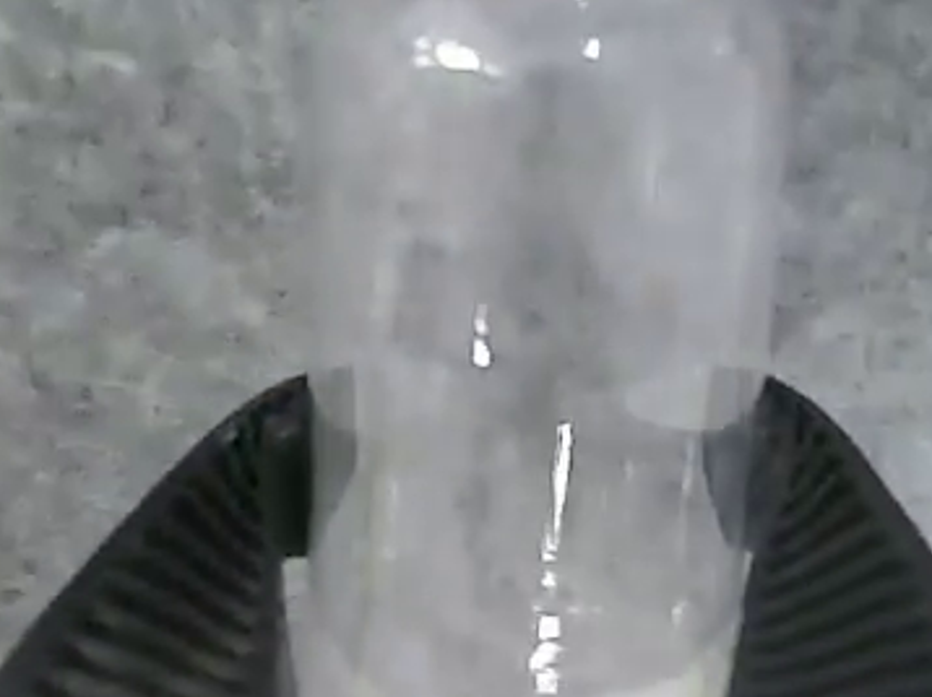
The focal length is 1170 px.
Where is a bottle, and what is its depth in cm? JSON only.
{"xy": [548, 79], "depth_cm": 13.6}
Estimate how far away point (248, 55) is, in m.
0.14
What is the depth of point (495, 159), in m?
0.14
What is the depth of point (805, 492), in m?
0.11
